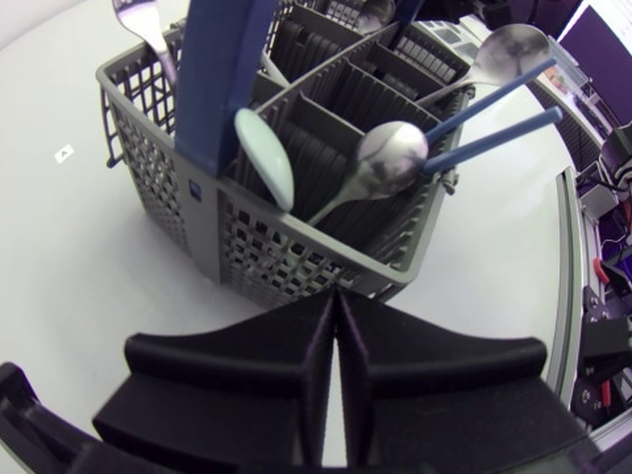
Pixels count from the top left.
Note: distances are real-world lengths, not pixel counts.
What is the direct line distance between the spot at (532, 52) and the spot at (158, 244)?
Roughly 10.9 inches.
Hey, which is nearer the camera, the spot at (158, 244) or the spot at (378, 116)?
The spot at (378, 116), I think.
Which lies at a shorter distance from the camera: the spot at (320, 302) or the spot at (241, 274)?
The spot at (320, 302), it seems.
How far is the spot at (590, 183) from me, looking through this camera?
13.2 inches from the camera.
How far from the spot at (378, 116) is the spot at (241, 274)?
About 4.6 inches apart.
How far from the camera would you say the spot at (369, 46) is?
Close to 6.5 inches.
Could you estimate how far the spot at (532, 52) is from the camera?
4.9 inches from the camera.
